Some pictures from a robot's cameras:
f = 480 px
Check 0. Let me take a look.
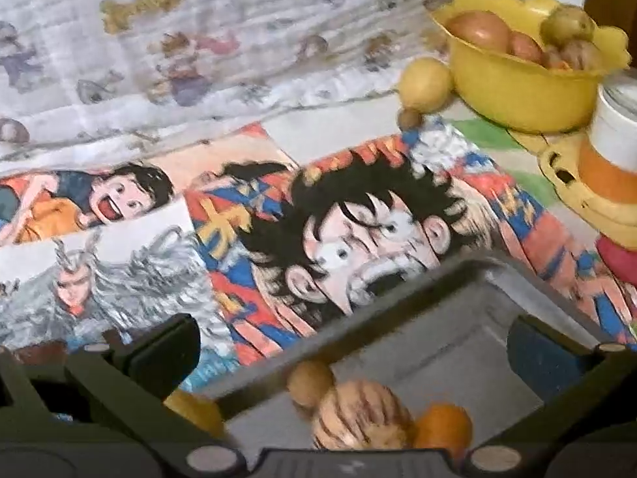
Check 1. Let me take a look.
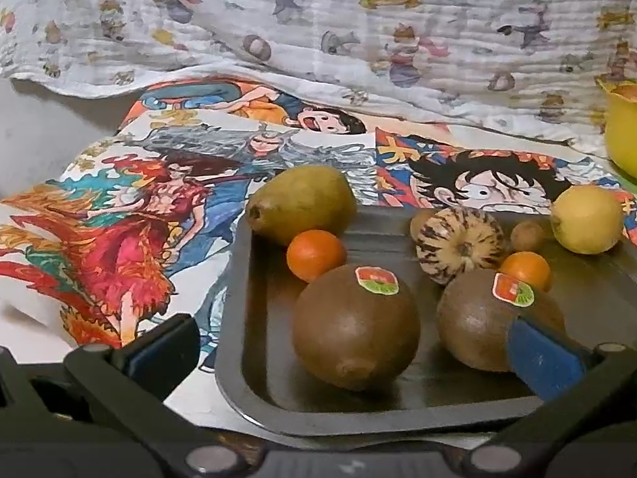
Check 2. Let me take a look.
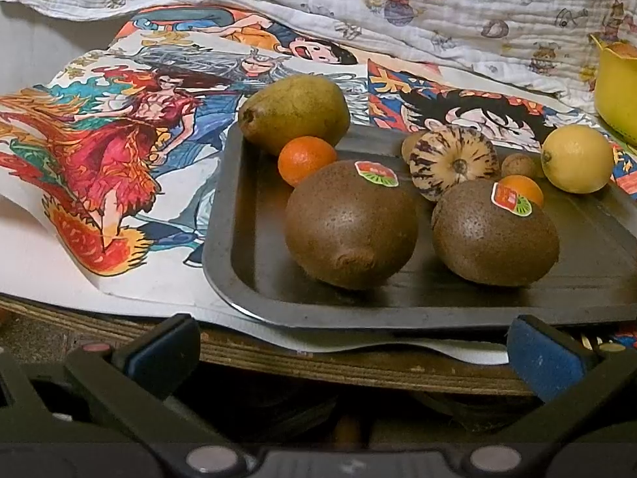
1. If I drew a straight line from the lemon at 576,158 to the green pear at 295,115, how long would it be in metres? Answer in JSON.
{"estimate_m": 0.210}
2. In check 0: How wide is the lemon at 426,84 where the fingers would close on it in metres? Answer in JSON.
{"estimate_m": 0.059}
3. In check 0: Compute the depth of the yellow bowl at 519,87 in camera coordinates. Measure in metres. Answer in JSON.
{"estimate_m": 0.423}
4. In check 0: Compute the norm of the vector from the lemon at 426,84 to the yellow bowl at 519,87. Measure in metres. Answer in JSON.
{"estimate_m": 0.102}
